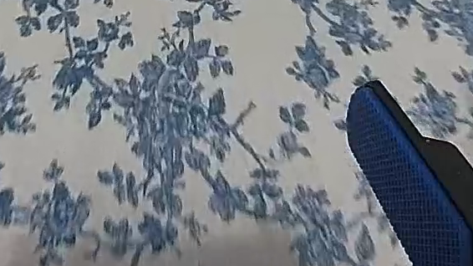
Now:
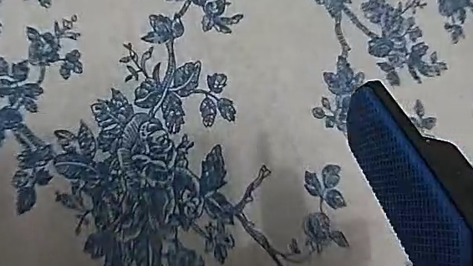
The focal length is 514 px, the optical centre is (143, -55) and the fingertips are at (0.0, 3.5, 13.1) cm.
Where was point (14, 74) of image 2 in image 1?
[88, 46]
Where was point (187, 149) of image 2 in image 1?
[200, 90]
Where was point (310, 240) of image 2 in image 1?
[282, 150]
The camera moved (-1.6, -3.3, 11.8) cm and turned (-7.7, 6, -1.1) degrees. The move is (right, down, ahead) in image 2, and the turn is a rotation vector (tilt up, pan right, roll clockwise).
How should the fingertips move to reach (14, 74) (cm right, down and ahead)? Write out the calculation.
Match in image 1: (88, 46)
Lens distortion: small
With the camera's turn undone = (88, 46) rotated by (7.7, -6, 1.1) degrees = (33, -25)
Parallax in y = -25 - 74 = -99 px
Pixels from centre = -25 - (-55) = 30 px
Depth = (focal length × move down - pixels from centre × move ahead) / parallax = (514 × (-3.3) - 30 × 11.8) / (-99) = (-1696.2 - 354) / (-99) = -2050.2 / (-99) = 20.7 cm
Right of the camera ≈ -5.4 cm
Down from the camera ≈ 5.4 cm
Offset = (right, down, depth) - fingertips = (-5.4, 5.4, 20.7) - (0.0, 3.5, 13.1) = (-5.4, 1.9, 7.6) cm
Between the fingers? no
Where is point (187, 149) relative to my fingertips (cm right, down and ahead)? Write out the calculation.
Match in image 1: (200, 90)
Lens distortion: large, but it has little effect on this depth
With the camera's turn undone = (200, 90) rotated by (7.7, -6, 1.1) degrees = (143, 18)
Parallax in y = 18 - 149 = -131 px
Pixels from centre = 18 - (-55) = 73 px
Depth = (focal length × move down - pixels from centre × move ahead) / parallax = (514 × (-3.3) - 73 × 11.8) / (-131) = (-1696.2 - 861.4) / (-131) = -2557.6 / (-131) = 19.5 cm
Right of the camera ≈ 1.8 cm
Down from the camera ≈ 8.2 cm
Offset = (right, down, depth) - fingertips = (1.8, 8.2, 19.5) - (0.0, 3.5, 13.1) = (1.8, 4.7, 6.4) cm
Between the fingers? no
